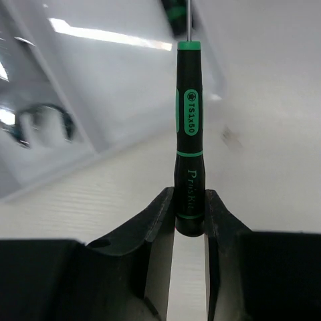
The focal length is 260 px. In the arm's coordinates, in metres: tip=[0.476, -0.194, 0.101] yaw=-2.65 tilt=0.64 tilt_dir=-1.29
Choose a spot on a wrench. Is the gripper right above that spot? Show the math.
Wrench: pixel (34, 120)
Spot straight below the gripper: (188, 194)
Gap right in the image ≈ -0.109 m
Gap up in the image ≈ 0.037 m
Image right, in the arm's axes = (cos(yaw), sin(yaw)) = (cos(-2.65), sin(-2.65)) = (-0.882, -0.472)
Image up, in the arm's axes = (-sin(yaw), cos(yaw)) = (0.472, -0.882)
Move = gap right × image right + gap up × image up = -0.109 × (-0.882, -0.472) + 0.037 × (0.472, -0.882) = (0.114, 0.019) m
Goal = tip + move = (0.476, -0.194) + (0.114, 0.019) = (0.590, -0.175) m
Distance to move = √(0.114² + 0.019²) = 0.116 m
Lined up (within 0.02 m)? 0.116 ≥ 0.02, so no
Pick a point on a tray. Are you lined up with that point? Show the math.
Tray: pixel (87, 80)
Spot straight below the gripper: (188, 194)
Gap right in the image ≈ -0.067 m
Gap up in the image ≈ 0.066 m
Image right, in the arm's axes = (cos(yaw), sin(yaw)) = (cos(-2.65), sin(-2.65)) = (-0.882, -0.472)
Image up, in the arm's axes = (-sin(yaw), cos(yaw)) = (0.472, -0.882)
Move = gap right × image right + gap up × image up = -0.067 × (-0.882, -0.472) + 0.066 × (0.472, -0.882) = (0.090, -0.027) m
Goal = tip + move = (0.476, -0.194) + (0.090, -0.027) = (0.566, -0.221) m
Distance to move = √(0.090² + (-0.027)²) = 0.094 m
Lined up (within 0.02 m)? 0.094 ≥ 0.02, so no
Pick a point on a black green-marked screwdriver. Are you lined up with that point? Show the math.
Black green-marked screwdriver: pixel (188, 113)
Spot straight below the gripper: (188, 194)
Gap right in the image ≈ -0.001 m
Gap up in the image ≈ 0.047 m
Image right, in the arm's axes = (cos(yaw), sin(yaw)) = (cos(-2.65), sin(-2.65)) = (-0.882, -0.472)
Image up, in the arm's axes = (-sin(yaw), cos(yaw)) = (0.472, -0.882)
Move = gap right × image right + gap up × image up = -0.001 × (-0.882, -0.472) + 0.047 × (0.472, -0.882) = (0.023, -0.041) m
Goal = tip + move = (0.476, -0.194) + (0.023, -0.041) = (0.499, -0.235) m
Distance to move = √(0.023² + (-0.041)²) = 0.047 m
Lined up (within 0.02 m)? 0.047 ≥ 0.02, so no
